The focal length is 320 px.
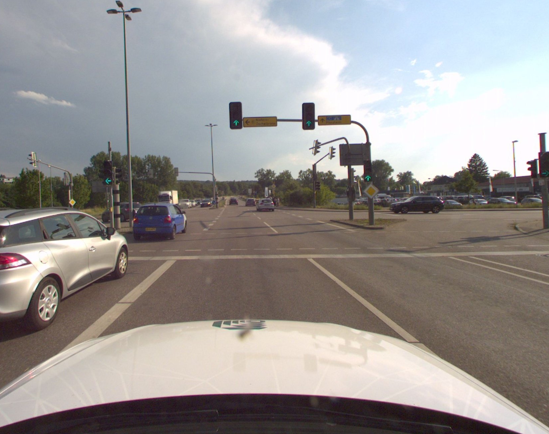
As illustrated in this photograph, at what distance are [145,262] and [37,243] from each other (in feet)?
13.8

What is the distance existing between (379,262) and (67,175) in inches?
1446

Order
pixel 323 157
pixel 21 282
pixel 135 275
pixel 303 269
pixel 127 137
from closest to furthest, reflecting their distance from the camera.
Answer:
pixel 21 282 < pixel 135 275 < pixel 303 269 < pixel 127 137 < pixel 323 157

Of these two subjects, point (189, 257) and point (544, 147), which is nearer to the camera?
point (189, 257)

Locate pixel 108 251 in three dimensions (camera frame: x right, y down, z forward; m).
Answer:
(-3.02, 0.63, 5.56)

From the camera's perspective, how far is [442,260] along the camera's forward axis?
8.47 metres

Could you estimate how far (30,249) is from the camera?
11.5 feet

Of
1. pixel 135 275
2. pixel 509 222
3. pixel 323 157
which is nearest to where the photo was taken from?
pixel 135 275

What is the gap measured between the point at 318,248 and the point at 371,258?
1.93 metres

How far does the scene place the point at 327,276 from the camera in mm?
6608

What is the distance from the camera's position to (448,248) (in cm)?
1022

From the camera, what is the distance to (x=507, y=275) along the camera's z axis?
6.84m

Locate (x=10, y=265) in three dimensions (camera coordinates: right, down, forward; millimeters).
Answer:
(-2820, 518, 3158)

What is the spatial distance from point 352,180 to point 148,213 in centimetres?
1413

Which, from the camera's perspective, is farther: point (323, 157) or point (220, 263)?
point (323, 157)

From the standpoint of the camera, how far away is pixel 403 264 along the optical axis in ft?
25.6

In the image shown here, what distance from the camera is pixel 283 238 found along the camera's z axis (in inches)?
496

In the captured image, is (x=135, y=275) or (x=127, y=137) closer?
(x=135, y=275)

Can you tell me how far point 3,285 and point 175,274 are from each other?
360cm

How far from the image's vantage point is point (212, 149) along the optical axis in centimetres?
4634

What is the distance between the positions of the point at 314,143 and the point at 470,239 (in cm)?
1773

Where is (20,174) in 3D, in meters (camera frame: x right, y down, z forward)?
(-43.25, -7.10, 49.69)

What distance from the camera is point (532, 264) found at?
311 inches
